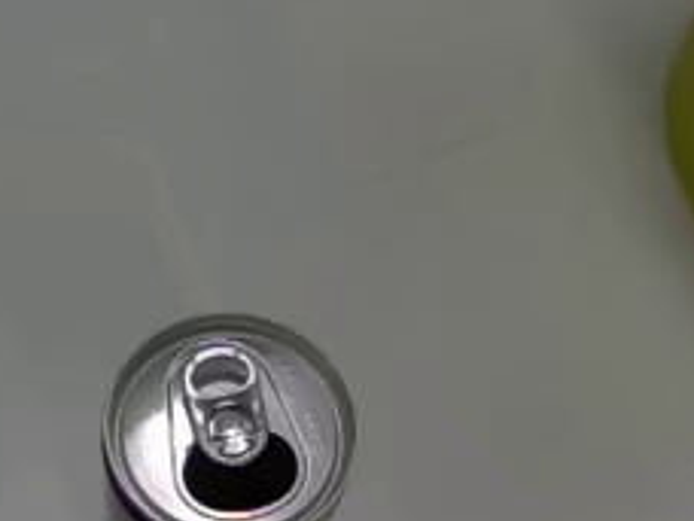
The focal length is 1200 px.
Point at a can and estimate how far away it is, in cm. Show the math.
Position in the image: (220, 464)
Endpoints: (108, 487), (342, 487)
Span in pixels = 342 - 108 = 234 px
Physical span ≈ 4.6 cm
Distance from the camera = focal length × physical span / span in pixels = 1200 × 4.6 / 234 = 23.6 cm
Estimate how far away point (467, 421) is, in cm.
35.9
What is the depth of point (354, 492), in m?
0.34
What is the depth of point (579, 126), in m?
0.41
